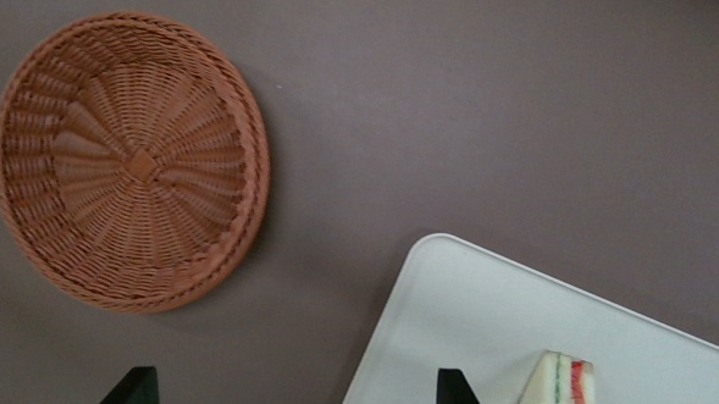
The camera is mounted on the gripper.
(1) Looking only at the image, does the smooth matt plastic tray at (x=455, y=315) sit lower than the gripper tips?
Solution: No.
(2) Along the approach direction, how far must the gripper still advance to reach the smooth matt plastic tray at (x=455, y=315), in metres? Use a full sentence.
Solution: Only counting the approach direction, the smooth matt plastic tray at (x=455, y=315) is forward of the fingertip plane by 0.32 meters.
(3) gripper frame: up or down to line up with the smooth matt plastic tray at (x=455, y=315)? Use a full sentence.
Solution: For pointing at the smooth matt plastic tray at (x=455, y=315), the required vertical shift in the gripper's own frame is down.
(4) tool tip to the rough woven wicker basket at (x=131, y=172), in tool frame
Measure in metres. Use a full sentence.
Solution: Using the gripper's own axes, the move from the fingertips to the rough woven wicker basket at (x=131, y=172) is 0.20 meters to the left, 0.05 meters up and 0.35 meters forward.
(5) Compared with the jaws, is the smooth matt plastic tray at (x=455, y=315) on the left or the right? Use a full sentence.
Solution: To center on the smooth matt plastic tray at (x=455, y=315), the arm must translate right.
